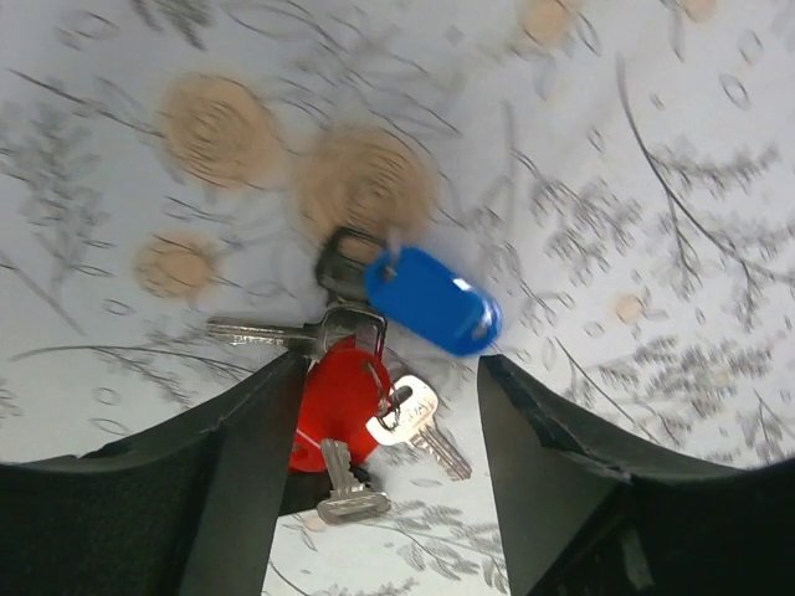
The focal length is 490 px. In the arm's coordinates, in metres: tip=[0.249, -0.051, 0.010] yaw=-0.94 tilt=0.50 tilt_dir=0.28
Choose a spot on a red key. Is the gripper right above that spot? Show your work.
Red key: pixel (343, 394)
Spot straight below the gripper: (388, 364)
Gap right in the image ≈ -0.014 m
Gap up in the image ≈ -0.004 m
Image right, in the arm's axes = (cos(yaw), sin(yaw)) = (cos(-0.94), sin(-0.94)) = (0.590, -0.808)
Image up, in the arm's axes = (-sin(yaw), cos(yaw)) = (0.808, 0.590)
Move = gap right × image right + gap up × image up = -0.014 × (0.590, -0.808) + (-0.004) × (0.808, 0.590) = (-0.011, 0.009) m
Goal = tip + move = (0.249, -0.051) + (-0.011, 0.009) = (0.238, -0.042) m
Distance to move = √((-0.011)² + 0.009²) = 0.014 m
Lined up (within 0.02 m)? 0.014 < 0.02, so yes
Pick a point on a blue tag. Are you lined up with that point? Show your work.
Blue tag: pixel (420, 294)
Spot straight below the gripper: (388, 364)
Gap right in the image ≈ 0.009 m
Gap up in the image ≈ 0.023 m
Image right, in the arm's axes = (cos(yaw), sin(yaw)) = (cos(-0.94), sin(-0.94)) = (0.590, -0.808)
Image up, in the arm's axes = (-sin(yaw), cos(yaw)) = (0.808, 0.590)
Move = gap right × image right + gap up × image up = 0.009 × (0.590, -0.808) + 0.023 × (0.808, 0.590) = (0.024, 0.006) m
Goal = tip + move = (0.249, -0.051) + (0.024, 0.006) = (0.273, -0.045) m
Distance to move = √(0.024² + 0.006²) = 0.025 m
Lined up (within 0.02 m)? 0.025 ≥ 0.02, so no
